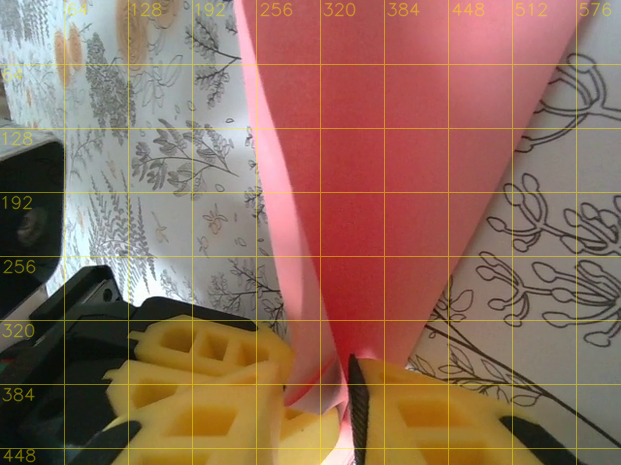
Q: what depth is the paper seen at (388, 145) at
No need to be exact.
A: 8 centimeters.
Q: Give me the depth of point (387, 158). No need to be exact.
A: 8 centimeters.
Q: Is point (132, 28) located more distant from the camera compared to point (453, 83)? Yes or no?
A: Yes.
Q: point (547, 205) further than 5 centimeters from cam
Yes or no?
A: Yes.
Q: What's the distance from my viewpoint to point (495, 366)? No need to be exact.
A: 8 centimeters.
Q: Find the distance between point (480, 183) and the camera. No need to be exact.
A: 7 centimeters.
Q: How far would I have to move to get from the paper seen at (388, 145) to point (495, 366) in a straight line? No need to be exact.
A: 5 centimeters.
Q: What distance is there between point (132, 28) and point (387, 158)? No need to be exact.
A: 17 centimeters.
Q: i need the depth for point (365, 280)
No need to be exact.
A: 9 centimeters.
